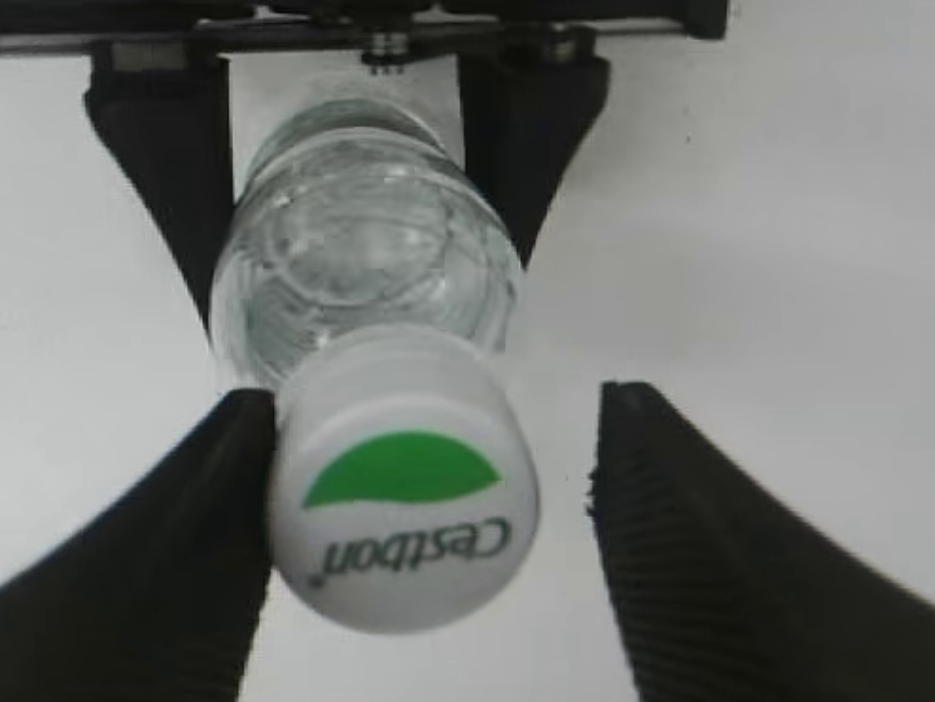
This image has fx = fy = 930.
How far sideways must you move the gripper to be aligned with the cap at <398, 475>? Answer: 0.005 m to the left
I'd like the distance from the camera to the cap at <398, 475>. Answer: 0.109 m
